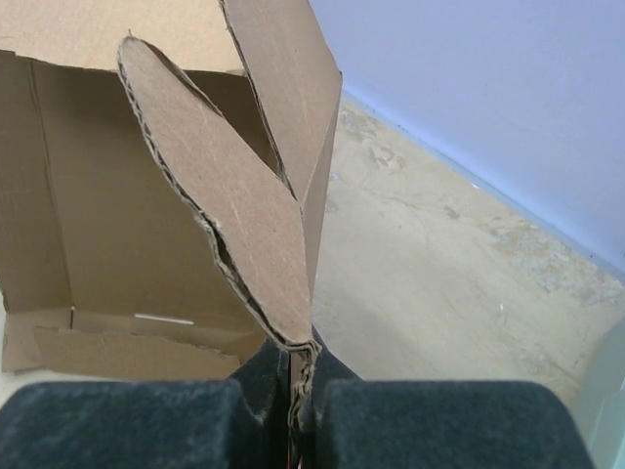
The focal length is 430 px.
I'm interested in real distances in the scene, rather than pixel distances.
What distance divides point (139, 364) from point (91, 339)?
0.048 metres

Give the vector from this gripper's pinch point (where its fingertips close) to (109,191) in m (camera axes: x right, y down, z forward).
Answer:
(-0.154, -0.062, 0.182)

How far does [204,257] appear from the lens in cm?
37.2

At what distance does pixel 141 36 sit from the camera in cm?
21.3

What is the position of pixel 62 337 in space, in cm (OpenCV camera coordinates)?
(-21.7, 8.9, 35.6)

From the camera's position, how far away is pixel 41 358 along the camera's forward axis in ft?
1.214

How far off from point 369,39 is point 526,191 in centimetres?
31.6

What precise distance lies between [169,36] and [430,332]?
365 mm

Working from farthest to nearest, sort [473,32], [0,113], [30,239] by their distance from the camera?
[473,32] > [30,239] > [0,113]

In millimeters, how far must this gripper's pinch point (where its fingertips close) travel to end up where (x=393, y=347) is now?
308

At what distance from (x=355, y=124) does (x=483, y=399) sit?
0.634m

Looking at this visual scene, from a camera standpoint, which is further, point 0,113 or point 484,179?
point 484,179

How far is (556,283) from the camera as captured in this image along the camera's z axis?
0.503 m

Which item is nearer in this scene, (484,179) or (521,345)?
(521,345)

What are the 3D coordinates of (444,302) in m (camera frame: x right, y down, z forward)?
(0.145, 0.075, 0.470)

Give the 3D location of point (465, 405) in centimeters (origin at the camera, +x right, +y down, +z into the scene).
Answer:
(1.2, 1.4, 3.4)

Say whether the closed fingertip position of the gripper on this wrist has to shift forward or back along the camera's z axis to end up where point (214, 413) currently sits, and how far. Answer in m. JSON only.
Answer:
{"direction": "back", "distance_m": 0.115}

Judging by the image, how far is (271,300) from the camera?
0.085 metres

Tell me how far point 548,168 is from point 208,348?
0.469 metres

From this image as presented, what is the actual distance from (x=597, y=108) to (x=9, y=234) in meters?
0.600

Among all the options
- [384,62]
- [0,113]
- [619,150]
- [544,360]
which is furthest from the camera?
[384,62]

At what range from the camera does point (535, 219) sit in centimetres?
56.4

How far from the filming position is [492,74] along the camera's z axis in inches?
21.25

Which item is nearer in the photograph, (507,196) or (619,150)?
(619,150)

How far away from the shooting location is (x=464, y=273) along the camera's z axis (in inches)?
19.57

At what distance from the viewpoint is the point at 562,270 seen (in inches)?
20.33

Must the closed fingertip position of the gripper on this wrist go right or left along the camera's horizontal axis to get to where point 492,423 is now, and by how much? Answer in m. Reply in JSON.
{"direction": "right", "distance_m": 0.020}
